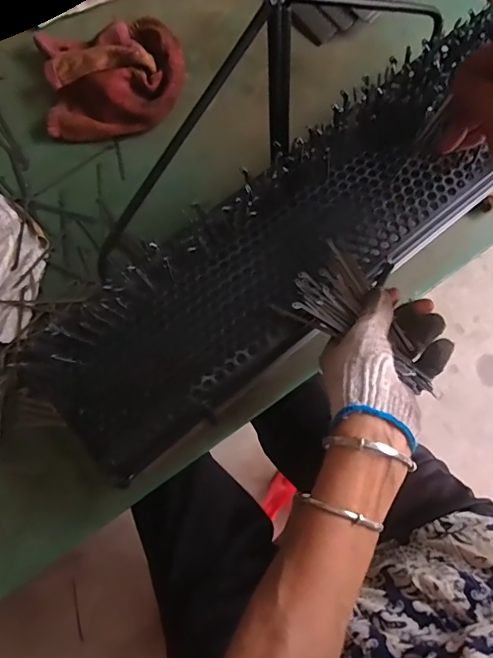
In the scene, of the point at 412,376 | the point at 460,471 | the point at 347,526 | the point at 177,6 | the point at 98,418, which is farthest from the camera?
the point at 460,471

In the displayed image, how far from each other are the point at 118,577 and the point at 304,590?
2.586 feet

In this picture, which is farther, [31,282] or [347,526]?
[31,282]

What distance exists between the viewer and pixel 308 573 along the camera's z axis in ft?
0.953

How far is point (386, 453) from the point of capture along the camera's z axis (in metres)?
0.302

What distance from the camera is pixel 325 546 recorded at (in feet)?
0.966

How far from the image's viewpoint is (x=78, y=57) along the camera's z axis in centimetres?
54.3

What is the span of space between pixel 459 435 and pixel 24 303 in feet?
3.125

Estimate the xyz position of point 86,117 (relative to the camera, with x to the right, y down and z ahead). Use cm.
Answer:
(-18.9, -25.0, 55.5)

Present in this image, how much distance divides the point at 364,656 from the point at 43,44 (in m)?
0.715

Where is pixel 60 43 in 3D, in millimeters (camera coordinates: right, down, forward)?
(-234, -358, 589)

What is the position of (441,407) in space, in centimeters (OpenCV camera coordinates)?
(45.0, 18.2, 108.4)

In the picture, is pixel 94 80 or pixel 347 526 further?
pixel 94 80

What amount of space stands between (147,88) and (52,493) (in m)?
0.459

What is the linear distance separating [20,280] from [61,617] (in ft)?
2.452

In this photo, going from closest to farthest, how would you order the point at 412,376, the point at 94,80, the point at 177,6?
the point at 412,376
the point at 94,80
the point at 177,6

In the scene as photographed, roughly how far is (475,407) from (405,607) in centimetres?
83.0

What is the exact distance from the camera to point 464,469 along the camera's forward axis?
103.3 cm

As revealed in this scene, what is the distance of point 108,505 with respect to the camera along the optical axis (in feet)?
1.525

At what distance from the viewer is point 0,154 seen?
22.28 inches

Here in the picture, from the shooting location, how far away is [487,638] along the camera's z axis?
28.4 cm

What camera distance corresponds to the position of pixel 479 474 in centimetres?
102.8
